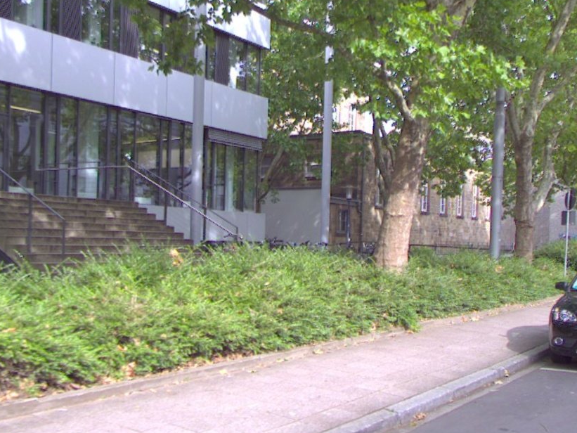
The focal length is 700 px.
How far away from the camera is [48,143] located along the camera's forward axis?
20.9m

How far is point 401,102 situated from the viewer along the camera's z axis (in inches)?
473

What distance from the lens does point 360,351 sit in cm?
879

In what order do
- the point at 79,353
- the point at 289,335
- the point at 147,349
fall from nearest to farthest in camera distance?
1. the point at 79,353
2. the point at 147,349
3. the point at 289,335

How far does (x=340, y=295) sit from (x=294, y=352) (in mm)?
1932

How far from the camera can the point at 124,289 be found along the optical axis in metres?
7.55

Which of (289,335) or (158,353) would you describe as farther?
(289,335)

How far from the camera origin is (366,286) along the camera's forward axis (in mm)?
10691

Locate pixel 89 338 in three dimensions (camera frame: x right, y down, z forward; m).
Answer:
(-1.88, 1.11, 6.45)

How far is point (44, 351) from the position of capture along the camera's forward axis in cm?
545

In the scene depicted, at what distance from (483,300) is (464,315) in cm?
152

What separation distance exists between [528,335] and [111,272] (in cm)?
679

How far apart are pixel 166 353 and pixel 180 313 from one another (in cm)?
59

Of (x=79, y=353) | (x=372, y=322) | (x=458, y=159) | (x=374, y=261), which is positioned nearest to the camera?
(x=79, y=353)

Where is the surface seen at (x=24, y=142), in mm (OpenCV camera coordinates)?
(-11541, -3120, 29863)

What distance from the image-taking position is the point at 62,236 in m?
13.8

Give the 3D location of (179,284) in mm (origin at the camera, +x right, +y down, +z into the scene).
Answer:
(-1264, 757, 7964)

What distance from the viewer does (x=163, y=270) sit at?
882cm

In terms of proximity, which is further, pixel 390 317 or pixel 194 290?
pixel 390 317

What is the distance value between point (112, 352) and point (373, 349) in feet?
12.7

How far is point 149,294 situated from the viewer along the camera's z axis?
7225 millimetres

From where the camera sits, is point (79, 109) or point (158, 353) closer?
point (158, 353)

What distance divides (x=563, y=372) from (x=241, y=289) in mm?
4049
